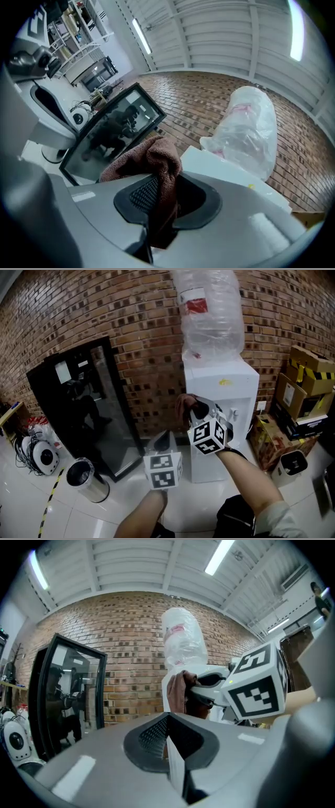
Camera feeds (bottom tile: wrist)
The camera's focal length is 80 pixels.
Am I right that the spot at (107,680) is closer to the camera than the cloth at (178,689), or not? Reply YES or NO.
NO
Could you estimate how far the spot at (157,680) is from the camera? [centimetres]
66.5 centimetres
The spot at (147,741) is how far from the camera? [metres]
0.062 metres
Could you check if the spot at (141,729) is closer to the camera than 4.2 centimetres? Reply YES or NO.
NO
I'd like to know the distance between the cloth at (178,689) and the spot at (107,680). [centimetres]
64.8 centimetres
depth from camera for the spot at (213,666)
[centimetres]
30.7 centimetres
